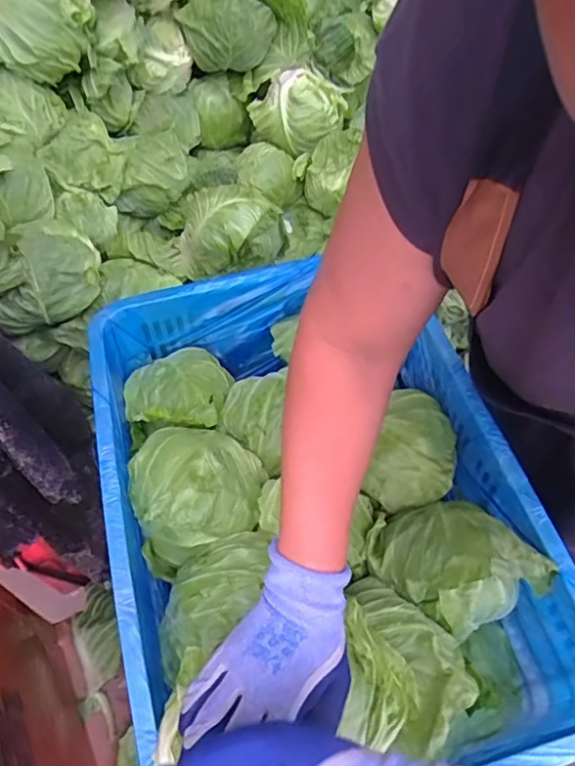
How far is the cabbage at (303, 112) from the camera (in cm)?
112.3
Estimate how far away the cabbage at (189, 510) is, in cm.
68.2
